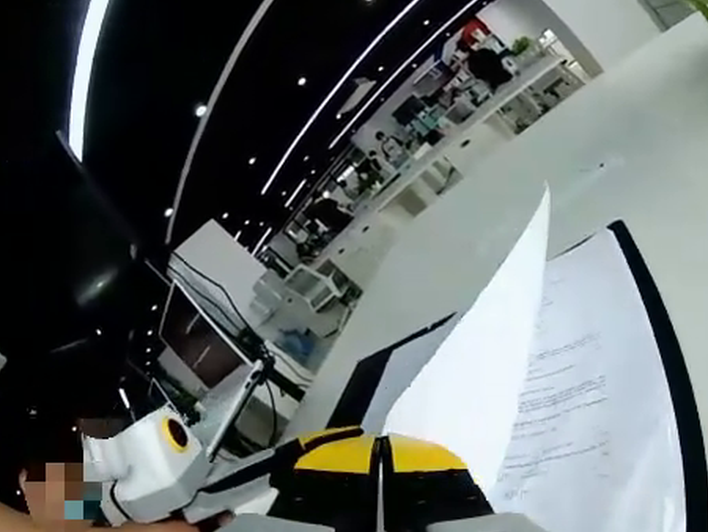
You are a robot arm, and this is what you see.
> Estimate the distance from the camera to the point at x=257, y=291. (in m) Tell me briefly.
Roughly 4.01 meters from the viewpoint.
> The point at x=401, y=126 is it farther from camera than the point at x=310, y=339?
Yep.
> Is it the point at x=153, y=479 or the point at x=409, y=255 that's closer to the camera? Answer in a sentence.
That's the point at x=153, y=479.
